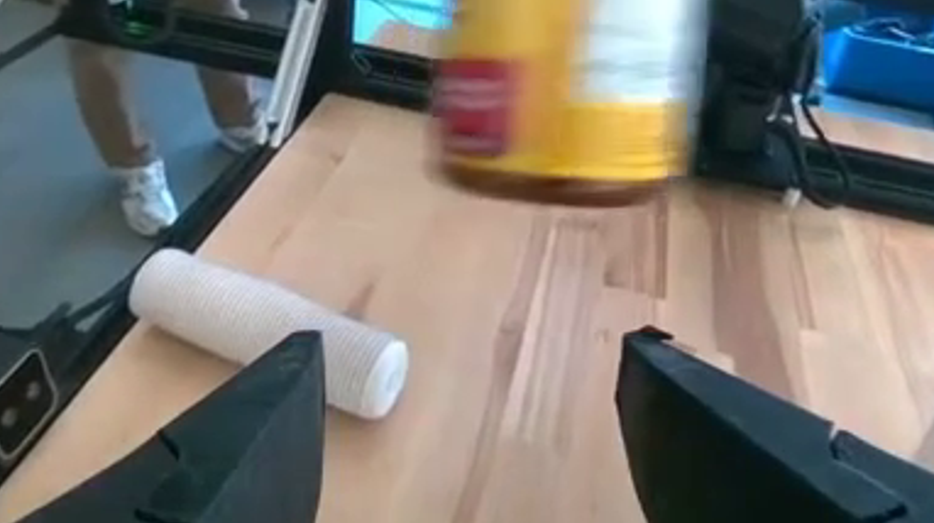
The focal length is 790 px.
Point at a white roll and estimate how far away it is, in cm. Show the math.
Location: (223, 309)
Edges: (137, 272), (401, 388)
Span in the image = sqrt((401 - 137)**2 + (388 - 272)**2) = 288 px
Real span ~ 16.7 cm
Depth = focal length * real span / span in the image = 790 * 16.7 / 288 = 45.8 cm
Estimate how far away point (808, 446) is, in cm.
7.1
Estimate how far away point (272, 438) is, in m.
0.077
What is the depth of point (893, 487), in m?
0.063
